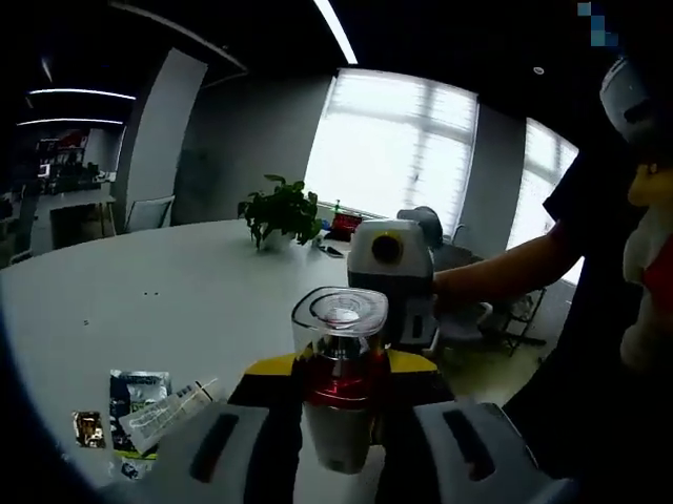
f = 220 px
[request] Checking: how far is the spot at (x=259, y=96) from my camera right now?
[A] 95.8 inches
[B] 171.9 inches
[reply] A
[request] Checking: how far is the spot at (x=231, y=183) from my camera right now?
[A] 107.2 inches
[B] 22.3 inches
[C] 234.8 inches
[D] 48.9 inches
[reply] A
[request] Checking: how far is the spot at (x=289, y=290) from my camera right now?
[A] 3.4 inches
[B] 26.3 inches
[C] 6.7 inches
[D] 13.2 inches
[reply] B
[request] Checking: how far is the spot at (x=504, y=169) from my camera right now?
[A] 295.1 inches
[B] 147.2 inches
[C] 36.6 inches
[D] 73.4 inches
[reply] D
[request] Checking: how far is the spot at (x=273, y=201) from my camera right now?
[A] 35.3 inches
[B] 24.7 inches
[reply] A
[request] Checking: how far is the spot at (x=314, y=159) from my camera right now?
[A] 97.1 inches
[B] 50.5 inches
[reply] A
